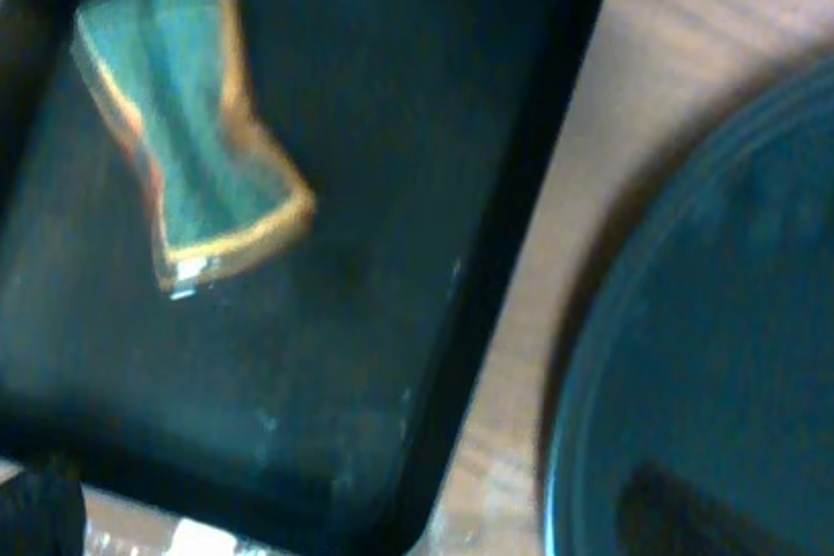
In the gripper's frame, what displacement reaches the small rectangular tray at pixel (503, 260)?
In the end effector's own frame, reaching the small rectangular tray at pixel (503, 260) takes a move of 5.3 cm right, 3.0 cm down and 13.8 cm forward.

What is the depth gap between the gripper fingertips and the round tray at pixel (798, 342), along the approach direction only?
The round tray at pixel (798, 342) is 14.9 cm ahead.

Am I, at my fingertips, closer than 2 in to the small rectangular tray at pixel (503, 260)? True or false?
false

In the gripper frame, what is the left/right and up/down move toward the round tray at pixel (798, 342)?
The alignment correction needed for the round tray at pixel (798, 342) in the gripper's own frame is 17.7 cm right and 7.1 cm down.

